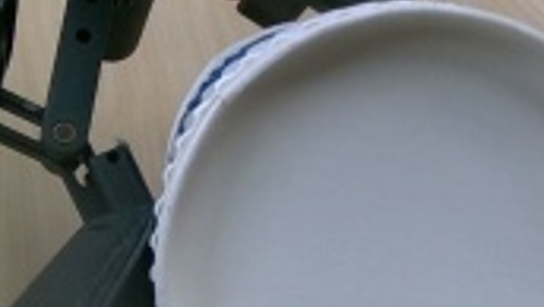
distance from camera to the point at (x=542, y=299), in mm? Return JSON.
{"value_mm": 78}
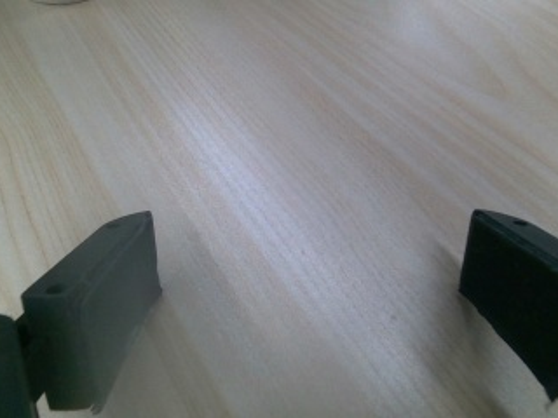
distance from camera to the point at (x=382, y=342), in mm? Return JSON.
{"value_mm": 98}
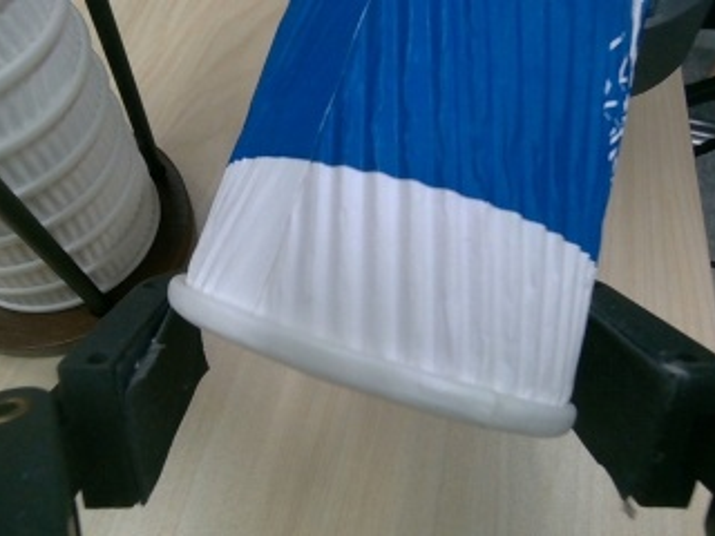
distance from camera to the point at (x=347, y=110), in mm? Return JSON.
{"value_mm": 69}
